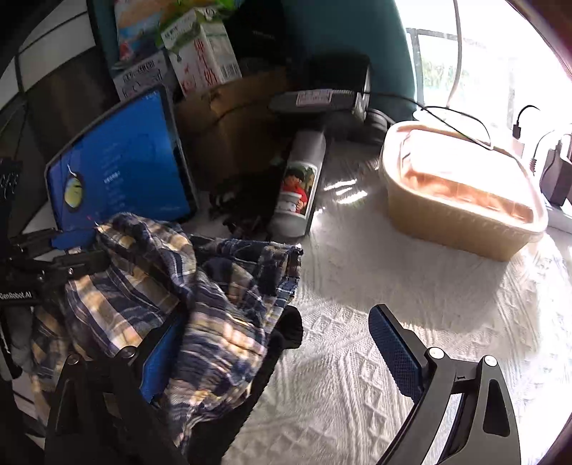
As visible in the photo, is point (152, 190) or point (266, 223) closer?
point (266, 223)

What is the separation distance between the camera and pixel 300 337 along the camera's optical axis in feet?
0.431

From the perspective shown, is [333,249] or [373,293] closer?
[373,293]

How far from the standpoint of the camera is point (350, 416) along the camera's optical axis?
0.096 meters

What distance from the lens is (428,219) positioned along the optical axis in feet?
0.462

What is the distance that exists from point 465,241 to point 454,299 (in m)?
0.050

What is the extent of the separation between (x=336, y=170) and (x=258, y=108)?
4.80 inches

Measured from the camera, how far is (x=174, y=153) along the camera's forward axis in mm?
199

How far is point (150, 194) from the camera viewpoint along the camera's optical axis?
0.208m

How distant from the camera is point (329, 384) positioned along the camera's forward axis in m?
0.114

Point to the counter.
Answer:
(393, 304)

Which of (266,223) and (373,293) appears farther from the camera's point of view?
(266,223)

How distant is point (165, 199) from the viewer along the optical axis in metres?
0.212

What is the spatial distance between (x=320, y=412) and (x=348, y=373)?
31 millimetres

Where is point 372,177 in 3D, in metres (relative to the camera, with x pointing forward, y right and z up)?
(0.237, 0.104, 0.080)

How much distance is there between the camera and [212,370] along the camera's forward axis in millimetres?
72

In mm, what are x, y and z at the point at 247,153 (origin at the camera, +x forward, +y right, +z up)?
(226, -41, 102)

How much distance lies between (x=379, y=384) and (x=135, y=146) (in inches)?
12.41
